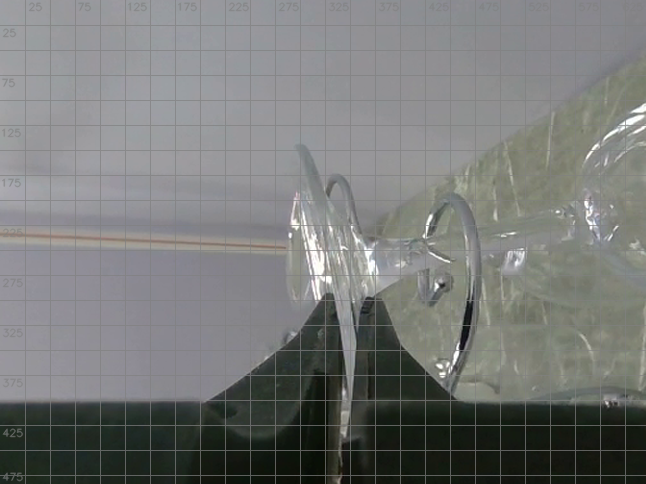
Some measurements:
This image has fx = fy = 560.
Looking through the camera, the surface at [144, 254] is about 43 inches away.
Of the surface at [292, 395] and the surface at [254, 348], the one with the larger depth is the surface at [254, 348].
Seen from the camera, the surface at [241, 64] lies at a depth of 22 inches.
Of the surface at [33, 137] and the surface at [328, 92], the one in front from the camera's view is the surface at [328, 92].
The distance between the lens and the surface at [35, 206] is 39 inches.
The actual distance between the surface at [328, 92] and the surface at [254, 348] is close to 25 inches.
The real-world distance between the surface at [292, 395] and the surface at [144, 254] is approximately 42 inches.
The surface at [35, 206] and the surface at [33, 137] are 12 inches apart.
